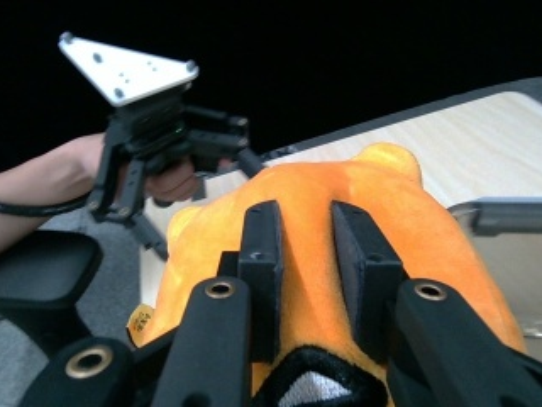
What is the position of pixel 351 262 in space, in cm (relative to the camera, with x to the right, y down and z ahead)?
(1.8, 1.3, 8.3)

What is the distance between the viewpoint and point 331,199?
11.9cm

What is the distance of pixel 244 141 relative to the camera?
0.31 meters

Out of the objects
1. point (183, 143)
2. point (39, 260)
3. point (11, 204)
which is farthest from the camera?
point (39, 260)

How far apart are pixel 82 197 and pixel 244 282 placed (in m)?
0.37

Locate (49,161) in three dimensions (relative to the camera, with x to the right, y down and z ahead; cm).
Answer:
(-21.9, -4.1, 36.0)

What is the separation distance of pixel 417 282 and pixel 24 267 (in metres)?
0.43

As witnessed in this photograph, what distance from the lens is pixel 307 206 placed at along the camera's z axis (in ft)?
0.36

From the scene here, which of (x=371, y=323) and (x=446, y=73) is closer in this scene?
(x=371, y=323)

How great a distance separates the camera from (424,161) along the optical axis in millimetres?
495

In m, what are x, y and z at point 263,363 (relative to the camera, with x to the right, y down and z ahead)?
(-0.002, 0.034, 0.079)

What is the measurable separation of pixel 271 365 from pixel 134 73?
9.33 inches

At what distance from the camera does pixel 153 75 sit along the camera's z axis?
0.848 feet

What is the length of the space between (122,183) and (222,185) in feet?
0.80

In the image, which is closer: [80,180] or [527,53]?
[80,180]

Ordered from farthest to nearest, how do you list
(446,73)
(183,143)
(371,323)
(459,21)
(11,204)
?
(446,73)
(459,21)
(11,204)
(183,143)
(371,323)

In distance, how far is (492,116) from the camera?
0.54 metres

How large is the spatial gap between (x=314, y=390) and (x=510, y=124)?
0.58 metres

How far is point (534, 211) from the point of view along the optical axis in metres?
0.25

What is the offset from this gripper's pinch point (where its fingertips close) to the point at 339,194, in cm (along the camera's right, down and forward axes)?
(1.5, -1.0, 1.2)

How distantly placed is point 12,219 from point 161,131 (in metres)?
0.21

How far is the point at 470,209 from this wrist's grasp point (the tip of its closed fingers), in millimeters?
201

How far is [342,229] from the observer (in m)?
0.09

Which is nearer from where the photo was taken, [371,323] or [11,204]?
[371,323]

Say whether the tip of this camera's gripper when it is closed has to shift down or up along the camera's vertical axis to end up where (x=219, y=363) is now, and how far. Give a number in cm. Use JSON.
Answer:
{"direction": "down", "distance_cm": 1.7}

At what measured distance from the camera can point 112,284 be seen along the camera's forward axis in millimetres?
1300

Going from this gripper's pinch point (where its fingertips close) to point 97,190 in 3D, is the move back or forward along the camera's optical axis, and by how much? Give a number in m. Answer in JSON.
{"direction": "forward", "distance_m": 0.152}
